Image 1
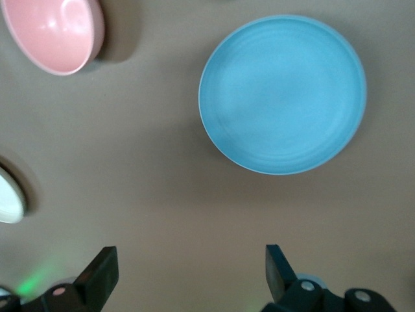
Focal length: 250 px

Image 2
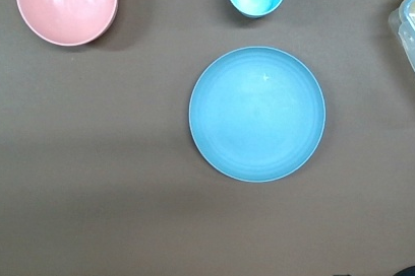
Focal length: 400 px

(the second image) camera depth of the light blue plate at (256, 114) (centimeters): 60.0
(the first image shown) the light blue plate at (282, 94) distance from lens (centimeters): 32.8
